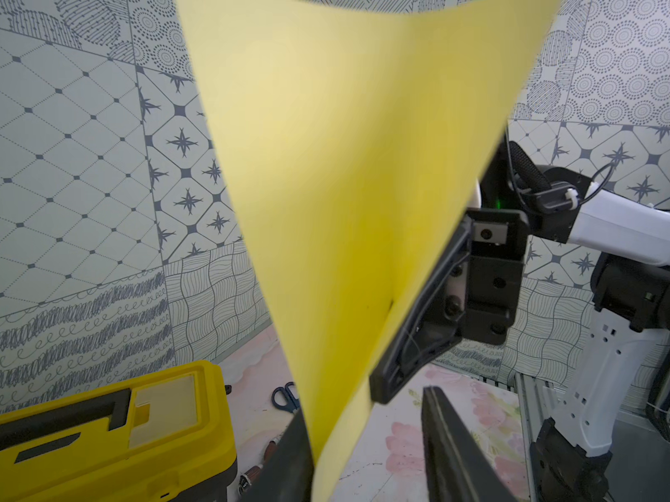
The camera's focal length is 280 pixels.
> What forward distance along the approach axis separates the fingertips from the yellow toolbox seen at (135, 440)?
13.8 centimeters
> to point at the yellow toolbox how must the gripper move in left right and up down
left 28.3 centimeters; down 25.7 centimeters
